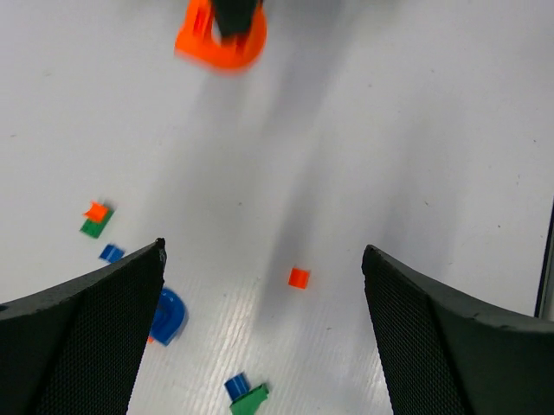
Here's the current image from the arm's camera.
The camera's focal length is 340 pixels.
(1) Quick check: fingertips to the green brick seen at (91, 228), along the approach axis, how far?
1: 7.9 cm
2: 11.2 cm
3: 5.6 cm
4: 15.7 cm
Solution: 2
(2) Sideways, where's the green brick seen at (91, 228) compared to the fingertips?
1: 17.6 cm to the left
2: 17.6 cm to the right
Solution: 1
